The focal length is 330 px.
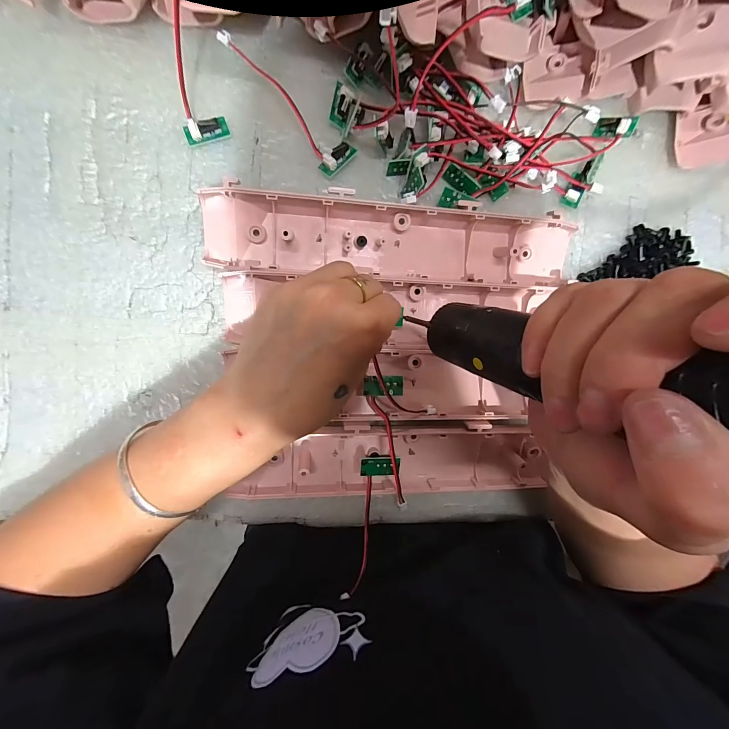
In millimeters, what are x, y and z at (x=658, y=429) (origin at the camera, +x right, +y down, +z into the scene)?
(70, 16, 79)

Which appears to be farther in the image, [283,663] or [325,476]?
[325,476]

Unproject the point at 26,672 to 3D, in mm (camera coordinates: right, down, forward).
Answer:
(-148, 135, 146)

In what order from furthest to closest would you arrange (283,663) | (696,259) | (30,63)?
(696,259), (30,63), (283,663)

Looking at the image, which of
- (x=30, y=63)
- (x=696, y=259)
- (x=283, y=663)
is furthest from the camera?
(x=696, y=259)

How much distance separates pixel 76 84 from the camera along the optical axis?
8.72 inches

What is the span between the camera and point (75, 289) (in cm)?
22.8

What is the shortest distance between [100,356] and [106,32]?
217 mm

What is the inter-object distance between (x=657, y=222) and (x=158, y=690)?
1.628 feet

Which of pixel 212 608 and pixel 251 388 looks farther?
pixel 212 608

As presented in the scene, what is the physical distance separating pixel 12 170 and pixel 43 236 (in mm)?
44

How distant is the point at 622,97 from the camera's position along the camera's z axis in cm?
28.4

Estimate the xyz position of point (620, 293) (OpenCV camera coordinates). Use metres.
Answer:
(0.076, -0.021, 0.098)

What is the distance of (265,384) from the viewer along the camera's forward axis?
0.162 m

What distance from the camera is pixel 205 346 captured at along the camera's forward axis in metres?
0.242

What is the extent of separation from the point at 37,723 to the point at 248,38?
40.4cm

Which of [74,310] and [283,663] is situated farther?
[74,310]

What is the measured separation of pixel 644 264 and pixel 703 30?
0.153 metres

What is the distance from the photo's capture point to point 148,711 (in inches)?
7.31

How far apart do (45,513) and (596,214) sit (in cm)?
43.1

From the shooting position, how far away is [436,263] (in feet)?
0.884

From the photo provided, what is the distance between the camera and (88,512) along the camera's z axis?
0.554 ft

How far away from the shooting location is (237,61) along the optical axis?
0.237 meters
